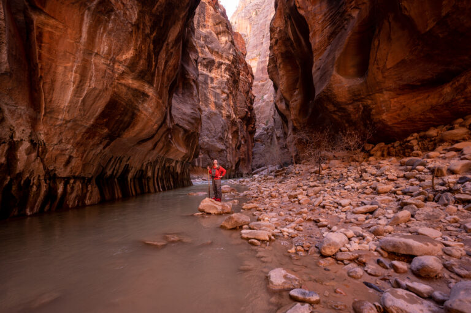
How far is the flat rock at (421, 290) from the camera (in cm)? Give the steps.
Edge pixels: (406, 282), (431, 295)
True size ~ 27.7 cm
Size in the image = sqrt((431 - 406)**2 + (295 - 282)**2) = 28 px
Focal length ~ 190 px
Distance = focal length * true size / size in the image = 190 * 27.7 / 28 = 188.0 cm
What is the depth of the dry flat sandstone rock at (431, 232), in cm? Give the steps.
Edge pixels: (417, 229), (441, 235)
True size ~ 36.6 cm
Size in the image = sqrt((441 - 417)**2 + (235 - 229)**2) = 25 px
Distance = focal length * true size / size in the image = 190 * 36.6 / 25 = 278.2 cm
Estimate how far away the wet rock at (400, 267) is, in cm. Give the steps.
Edge pixels: (390, 264), (408, 267)
True size ~ 21.8 cm
Size in the image = sqrt((408 - 390)**2 + (267 - 264)**2) = 18 px
Distance = focal length * true size / size in the image = 190 * 21.8 / 18 = 230.1 cm
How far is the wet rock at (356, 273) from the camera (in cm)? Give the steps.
Edge pixels: (346, 273), (363, 273)
True size ~ 20.9 cm
Size in the image = 363 - 346 = 17 px
Distance = focal length * true size / size in the image = 190 * 20.9 / 17 = 233.6 cm
